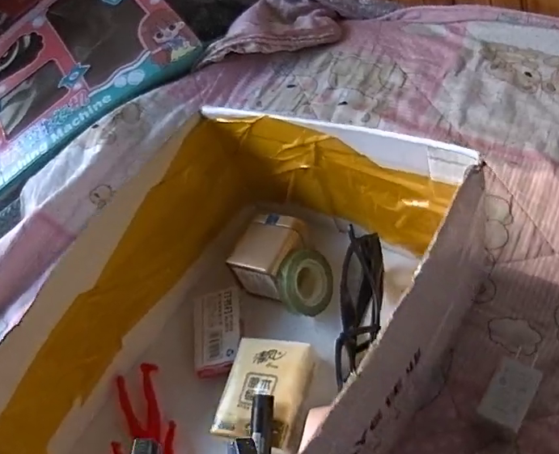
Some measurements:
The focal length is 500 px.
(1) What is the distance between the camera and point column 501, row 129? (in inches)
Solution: 17.1 in
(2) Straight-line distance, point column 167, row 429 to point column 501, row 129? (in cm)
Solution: 39.2 cm
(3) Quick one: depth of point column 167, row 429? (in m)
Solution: 0.338 m
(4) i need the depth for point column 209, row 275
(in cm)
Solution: 42.1 cm
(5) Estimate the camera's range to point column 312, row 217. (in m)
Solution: 0.414 m
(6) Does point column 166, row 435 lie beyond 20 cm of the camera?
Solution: yes
